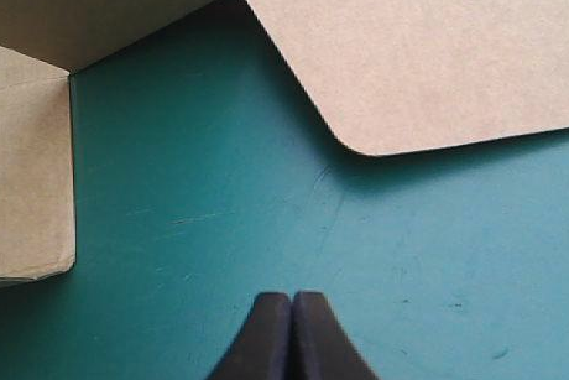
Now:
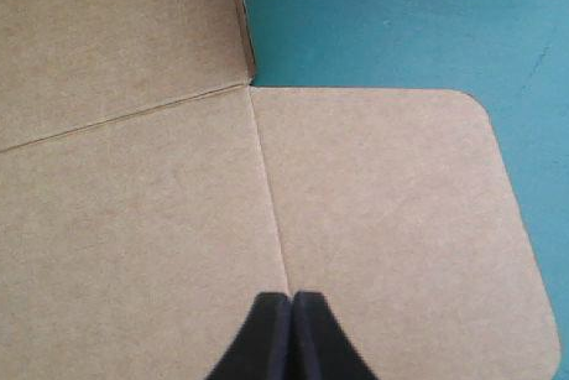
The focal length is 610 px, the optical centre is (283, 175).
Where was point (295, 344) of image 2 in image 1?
on the gripper
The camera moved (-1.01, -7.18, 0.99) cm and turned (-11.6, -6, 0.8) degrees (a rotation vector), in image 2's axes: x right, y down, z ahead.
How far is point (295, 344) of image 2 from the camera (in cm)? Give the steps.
Same point in image 1: it moves with the camera, so can't triangulate
Estimated depth ~ 9.8 cm
